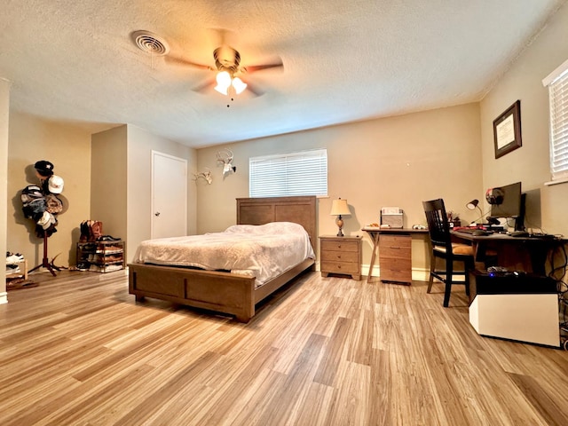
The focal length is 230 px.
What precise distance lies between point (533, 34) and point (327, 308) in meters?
3.11

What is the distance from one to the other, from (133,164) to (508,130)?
5.32 m

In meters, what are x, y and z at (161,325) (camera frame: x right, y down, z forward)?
(-1.07, 0.98, 1.97)

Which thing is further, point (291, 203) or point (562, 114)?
point (291, 203)

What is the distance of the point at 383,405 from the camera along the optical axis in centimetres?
112

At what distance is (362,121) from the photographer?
374 centimetres

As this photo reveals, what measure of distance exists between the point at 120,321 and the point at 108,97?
281 cm

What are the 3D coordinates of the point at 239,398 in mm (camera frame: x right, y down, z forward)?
(-231, 957, 1165)

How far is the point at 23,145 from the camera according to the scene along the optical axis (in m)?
3.58

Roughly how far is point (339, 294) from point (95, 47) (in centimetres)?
356

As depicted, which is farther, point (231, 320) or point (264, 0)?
point (231, 320)

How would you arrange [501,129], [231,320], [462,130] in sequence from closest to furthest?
1. [231,320]
2. [501,129]
3. [462,130]

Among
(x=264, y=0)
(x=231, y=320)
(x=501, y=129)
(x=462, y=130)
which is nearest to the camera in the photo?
(x=264, y=0)

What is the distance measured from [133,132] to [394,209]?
15.0 feet

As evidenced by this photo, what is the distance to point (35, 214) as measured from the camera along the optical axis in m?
3.41

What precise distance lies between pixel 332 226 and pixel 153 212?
3.39 metres

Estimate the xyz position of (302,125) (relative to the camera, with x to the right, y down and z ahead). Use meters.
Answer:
(0.32, -1.53, 3.95)

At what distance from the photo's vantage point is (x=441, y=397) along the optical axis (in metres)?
1.17

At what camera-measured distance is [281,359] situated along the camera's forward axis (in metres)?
1.49

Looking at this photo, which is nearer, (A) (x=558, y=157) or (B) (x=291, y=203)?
(A) (x=558, y=157)

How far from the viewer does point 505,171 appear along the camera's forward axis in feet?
8.40

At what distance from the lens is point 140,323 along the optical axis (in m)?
2.00

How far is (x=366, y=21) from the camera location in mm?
1836
